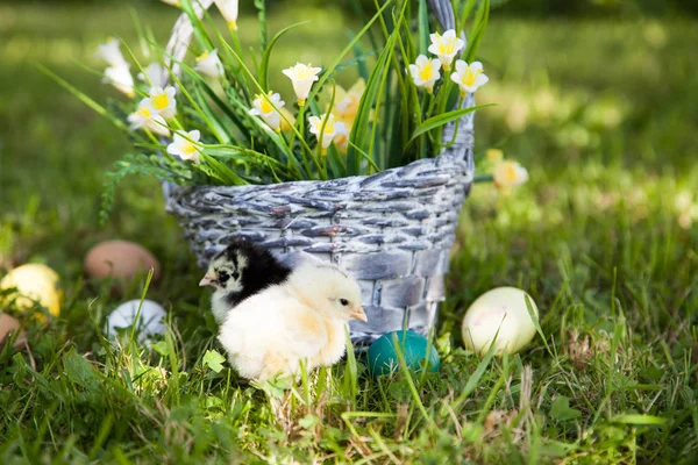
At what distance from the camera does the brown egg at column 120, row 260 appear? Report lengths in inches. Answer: About 33.3 inches from the camera.
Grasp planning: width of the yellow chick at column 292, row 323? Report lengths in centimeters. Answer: My estimate is 5.8 centimeters.
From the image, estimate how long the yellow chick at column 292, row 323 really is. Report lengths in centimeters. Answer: Around 9.4 centimeters, longest side.
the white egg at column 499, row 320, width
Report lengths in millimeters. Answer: Probably around 48 millimeters.
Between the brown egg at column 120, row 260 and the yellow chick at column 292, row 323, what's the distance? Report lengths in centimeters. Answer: Straight line: 24.9 centimeters.
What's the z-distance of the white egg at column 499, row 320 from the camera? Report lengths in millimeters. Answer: It's roughly 730 millimeters from the lens.
